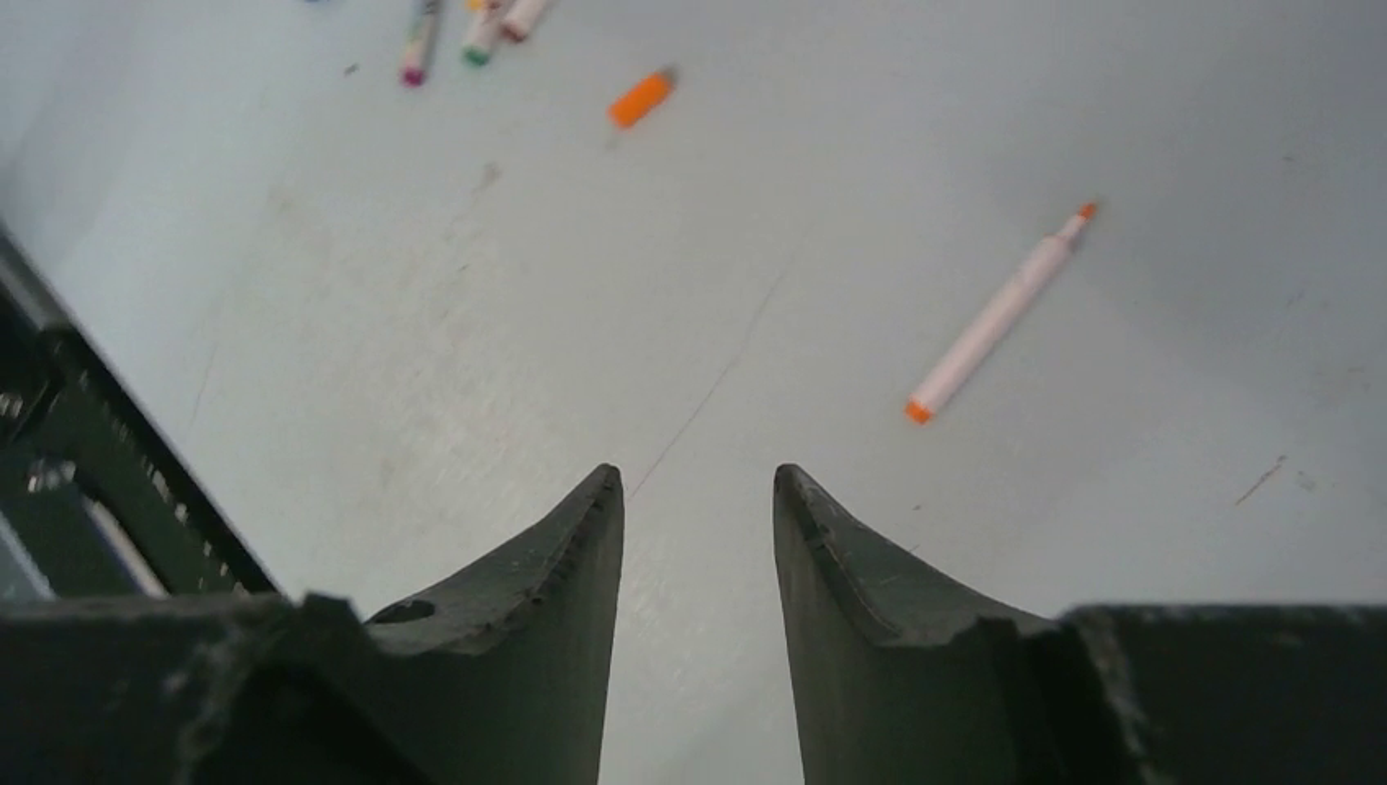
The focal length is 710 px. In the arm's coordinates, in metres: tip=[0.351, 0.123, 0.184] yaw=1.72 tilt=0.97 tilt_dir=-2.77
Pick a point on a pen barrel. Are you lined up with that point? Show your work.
Pen barrel: pixel (1008, 303)
Where the gripper would land if lowered vertically: (821, 451)
Error right in the image ≈ 0.079 m
Error up in the image ≈ 0.062 m
Image right, in the arm's axes = (cos(yaw), sin(yaw)) = (cos(1.72), sin(1.72)) = (-0.149, 0.989)
Image up, in the arm's axes = (-sin(yaw), cos(yaw)) = (-0.989, -0.149)
Move = error right × image right + error up × image up = 0.079 × (-0.149, 0.989) + 0.062 × (-0.989, -0.149) = (-0.073, 0.069) m
Goal = tip + move = (0.351, 0.123) + (-0.073, 0.069) = (0.278, 0.192) m
Length of the move = √((-0.073)² + 0.069²) = 0.100 m
Lined up (within 0.02 m)? 0.100 ≥ 0.02, so no
